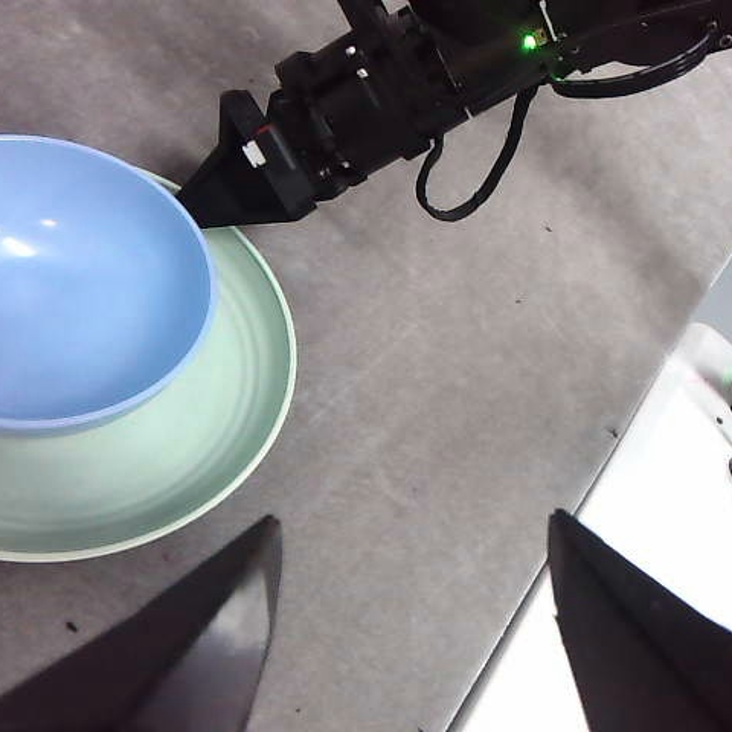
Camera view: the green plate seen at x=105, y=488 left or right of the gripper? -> left
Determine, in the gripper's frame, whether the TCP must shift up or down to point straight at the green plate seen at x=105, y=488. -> down
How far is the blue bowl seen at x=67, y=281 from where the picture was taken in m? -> 0.306
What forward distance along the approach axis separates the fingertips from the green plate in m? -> 0.152
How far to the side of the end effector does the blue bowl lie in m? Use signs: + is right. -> -0.154
